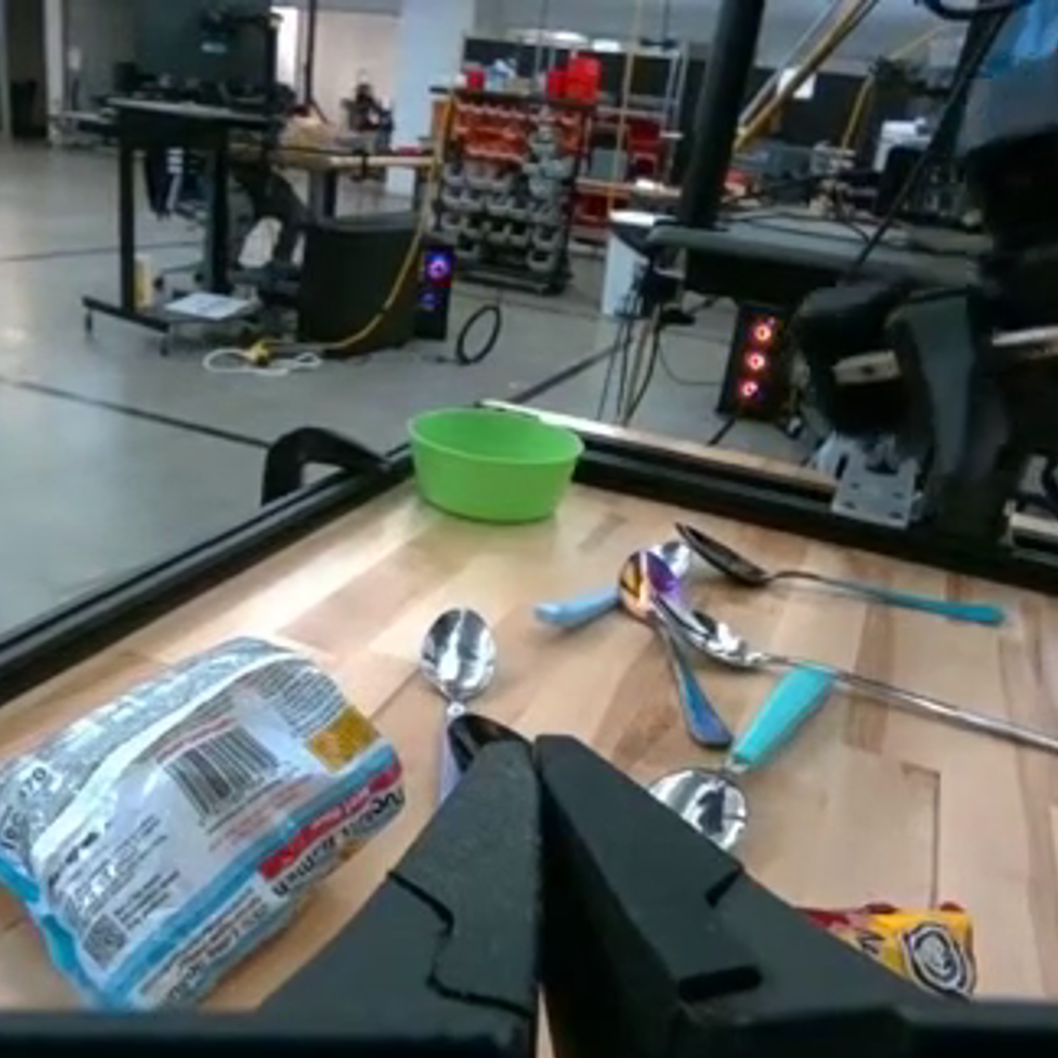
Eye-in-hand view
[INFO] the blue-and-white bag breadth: 114 mm
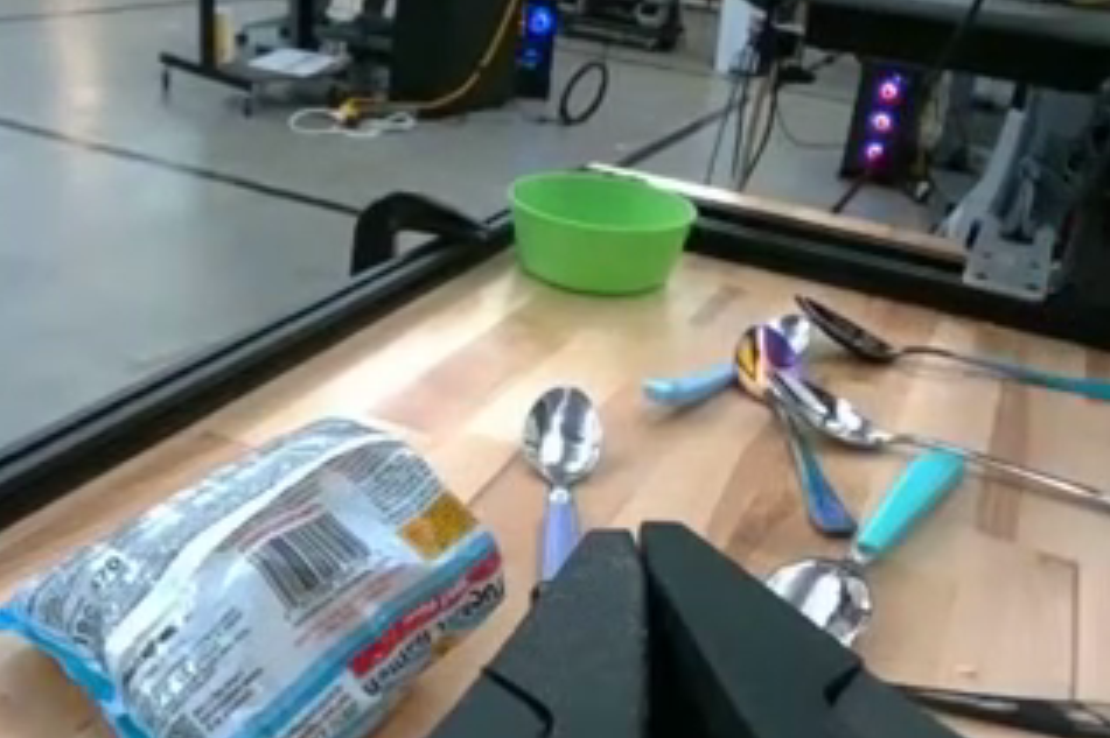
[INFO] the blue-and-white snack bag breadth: 114 mm
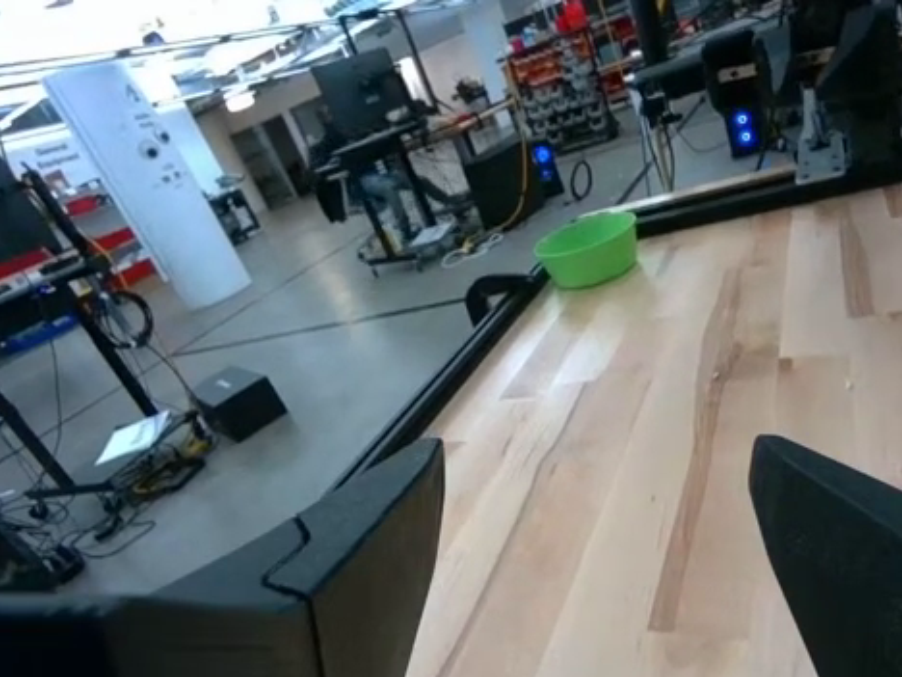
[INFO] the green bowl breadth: 114 mm
